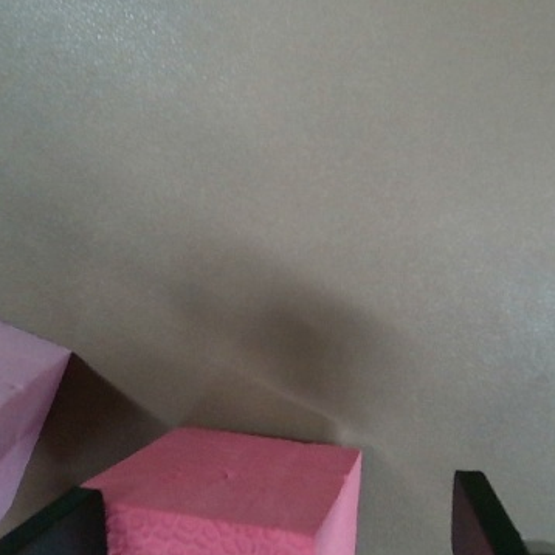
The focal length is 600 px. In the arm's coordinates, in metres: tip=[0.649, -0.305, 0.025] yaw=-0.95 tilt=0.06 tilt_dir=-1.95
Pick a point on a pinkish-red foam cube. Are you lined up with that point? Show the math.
Pinkish-red foam cube: pixel (225, 551)
Going straight down, the gripper lands at: (277, 505)
Offset right in the picture: about -0.010 m
Offset up in the picture: about 0.006 m (measured in the arm's xy plane; from this camera angle, the point appears below the landing spot)
Picture right, in the arm's axes = (cos(yaw), sin(yaw)) = (cos(-0.95), sin(-0.95)) = (0.582, -0.813)
Picture up, in the arm's axes = (-sin(yaw), cos(yaw)) = (0.813, 0.582)
Move = offset right * picture right + offset up * picture up = -0.010 * (0.582, -0.813) + 0.006 * (0.813, 0.582) = (-0.001, 0.012) m
Target = tip + move = (0.649, -0.305) + (-0.001, 0.012) = (0.648, -0.293) m
Length of the move = sqrt((-0.001)^2 + 0.012^2) = 0.012 m
Lined up (within 0.02 m)? 0.012 < 0.02, so yes
